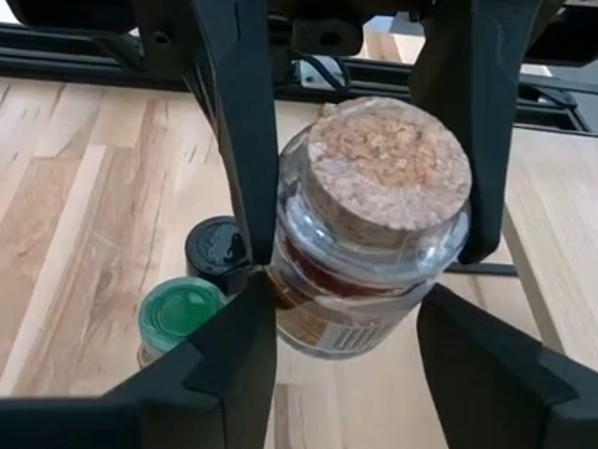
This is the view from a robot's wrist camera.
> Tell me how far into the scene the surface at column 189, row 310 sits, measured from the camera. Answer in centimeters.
Estimated at 24 centimeters.
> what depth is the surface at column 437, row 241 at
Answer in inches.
About 3 inches.
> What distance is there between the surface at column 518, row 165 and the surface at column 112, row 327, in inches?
Somewhere around 12 inches.
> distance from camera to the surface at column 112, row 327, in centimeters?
The depth is 34 centimeters.
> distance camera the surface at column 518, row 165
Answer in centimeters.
It's roughly 29 centimeters from the lens.
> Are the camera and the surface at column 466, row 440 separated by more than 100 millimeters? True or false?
false
